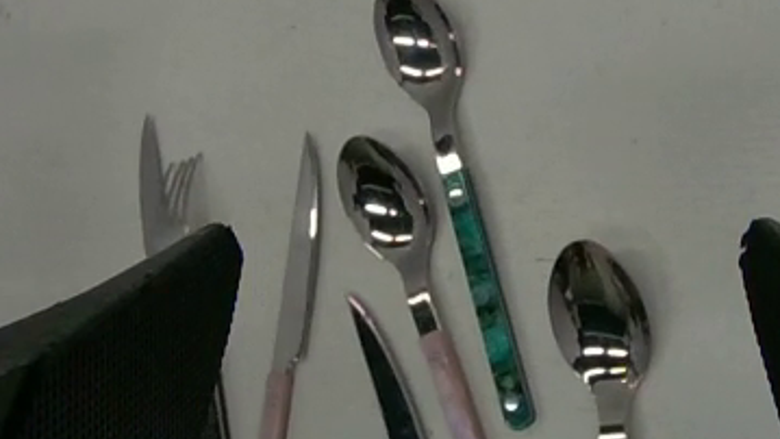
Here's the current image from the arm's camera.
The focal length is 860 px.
1. If a zoomed-in crop is centered on the pink-handled knife at (292, 344) and I want it on the teal-handled spoon at (466, 222) instead, which way do I slide the crop, left or right?
Right
2. If y grows downward from the top of the photo, does the pink-handled knife at (292, 344) have a bigger y than the teal-handled spoon at (466, 222)?
Yes
3. Suppose the teal-handled spoon at (466, 222) is pushed on its left side, camera view. Does it slide toward the pink-handled knife at (292, 344)?
No
